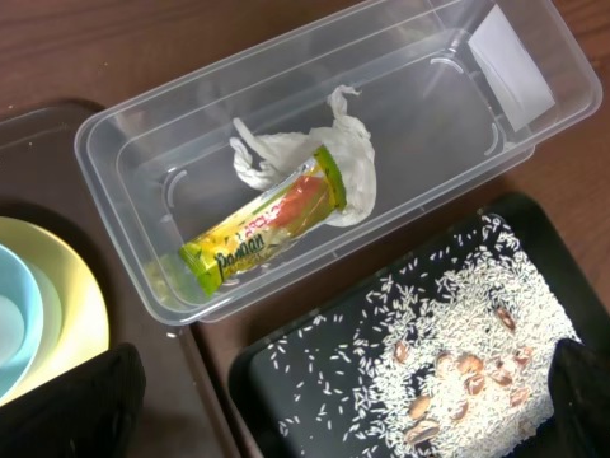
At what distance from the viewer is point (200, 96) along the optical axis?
27.3 centimetres

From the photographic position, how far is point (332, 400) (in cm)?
31.9

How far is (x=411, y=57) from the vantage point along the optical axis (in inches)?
14.23

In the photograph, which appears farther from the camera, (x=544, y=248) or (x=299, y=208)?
(x=544, y=248)

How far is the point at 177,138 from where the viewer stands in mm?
311

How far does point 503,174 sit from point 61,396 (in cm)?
36.5

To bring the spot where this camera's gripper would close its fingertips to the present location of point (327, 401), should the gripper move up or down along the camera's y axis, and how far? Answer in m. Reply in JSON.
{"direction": "down", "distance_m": 0.099}

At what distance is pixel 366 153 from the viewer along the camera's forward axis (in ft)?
1.054

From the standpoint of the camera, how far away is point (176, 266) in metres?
0.289

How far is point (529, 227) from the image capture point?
1.113ft

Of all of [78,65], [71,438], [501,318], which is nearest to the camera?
[71,438]

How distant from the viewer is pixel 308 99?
0.350 metres

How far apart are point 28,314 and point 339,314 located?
21.2cm

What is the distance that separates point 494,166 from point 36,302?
0.314 metres

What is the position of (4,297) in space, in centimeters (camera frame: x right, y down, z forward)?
(-19.1, 4.3, 27.8)

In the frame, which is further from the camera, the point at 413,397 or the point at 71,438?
the point at 413,397

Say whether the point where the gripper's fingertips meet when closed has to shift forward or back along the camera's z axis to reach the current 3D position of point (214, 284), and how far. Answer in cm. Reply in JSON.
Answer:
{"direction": "forward", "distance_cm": 22.2}

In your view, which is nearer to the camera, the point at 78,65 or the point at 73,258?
the point at 73,258

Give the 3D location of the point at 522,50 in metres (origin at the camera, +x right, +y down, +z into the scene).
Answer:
(0.167, -0.137, 0.300)

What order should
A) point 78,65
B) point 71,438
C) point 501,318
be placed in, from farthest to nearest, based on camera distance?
point 78,65 → point 501,318 → point 71,438

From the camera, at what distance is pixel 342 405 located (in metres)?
0.318

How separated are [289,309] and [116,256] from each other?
14.2 cm

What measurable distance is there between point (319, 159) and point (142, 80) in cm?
18.1

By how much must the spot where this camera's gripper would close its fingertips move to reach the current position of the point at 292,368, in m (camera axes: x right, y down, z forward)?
(-0.016, 0.074, 0.228)

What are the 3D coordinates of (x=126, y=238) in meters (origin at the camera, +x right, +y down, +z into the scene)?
(-0.098, 0.005, 0.237)

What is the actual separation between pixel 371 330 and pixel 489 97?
0.762 ft

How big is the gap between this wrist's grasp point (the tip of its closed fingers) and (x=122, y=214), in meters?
0.193
